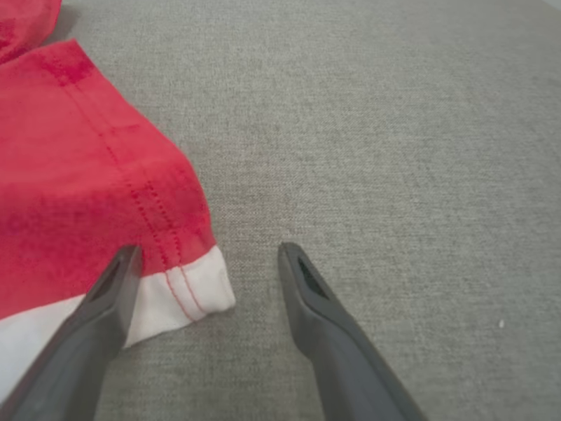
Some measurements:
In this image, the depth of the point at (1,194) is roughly 97 mm.
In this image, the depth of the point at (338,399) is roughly 68 mm.
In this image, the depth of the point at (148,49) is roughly 193 mm.
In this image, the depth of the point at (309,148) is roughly 151 mm.
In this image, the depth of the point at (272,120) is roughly 160 mm.
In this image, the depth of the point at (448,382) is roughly 100 mm.
